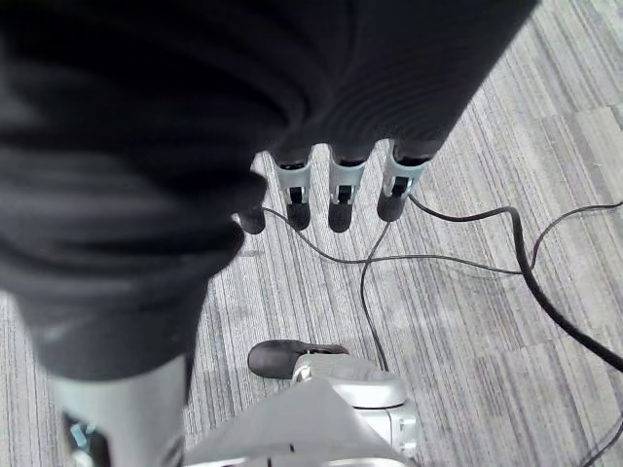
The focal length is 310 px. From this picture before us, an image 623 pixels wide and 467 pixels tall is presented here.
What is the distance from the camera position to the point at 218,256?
0.069m

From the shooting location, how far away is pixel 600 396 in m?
0.563

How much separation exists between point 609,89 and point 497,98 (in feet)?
0.895

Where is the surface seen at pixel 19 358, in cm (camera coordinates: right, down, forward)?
(-51.1, 20.4, 56.7)

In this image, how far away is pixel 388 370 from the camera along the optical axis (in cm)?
57.3

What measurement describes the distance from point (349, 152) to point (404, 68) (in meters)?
0.036

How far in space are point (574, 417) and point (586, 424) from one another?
1.00 inches

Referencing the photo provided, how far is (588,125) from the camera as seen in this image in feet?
2.174

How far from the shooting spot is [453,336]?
585mm

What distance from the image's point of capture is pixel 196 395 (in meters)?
0.573

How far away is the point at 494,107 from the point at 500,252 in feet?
1.050

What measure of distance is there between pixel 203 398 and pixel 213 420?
0.142 ft

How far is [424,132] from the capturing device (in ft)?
0.306

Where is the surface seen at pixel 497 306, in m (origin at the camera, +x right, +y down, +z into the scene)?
(0.387, 0.113, 0.593)

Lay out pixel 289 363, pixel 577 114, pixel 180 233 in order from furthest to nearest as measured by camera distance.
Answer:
pixel 577 114
pixel 289 363
pixel 180 233

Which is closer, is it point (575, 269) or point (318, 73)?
point (318, 73)

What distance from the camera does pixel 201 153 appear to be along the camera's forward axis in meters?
0.058

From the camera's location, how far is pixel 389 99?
78 mm

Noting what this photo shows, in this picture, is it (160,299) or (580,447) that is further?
(580,447)

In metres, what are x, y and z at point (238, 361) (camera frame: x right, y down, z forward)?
(-0.110, 0.213, 0.579)

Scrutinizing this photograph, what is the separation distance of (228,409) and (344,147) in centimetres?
59.3

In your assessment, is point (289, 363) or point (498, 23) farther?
point (289, 363)

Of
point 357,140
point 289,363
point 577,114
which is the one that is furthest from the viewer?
point 577,114
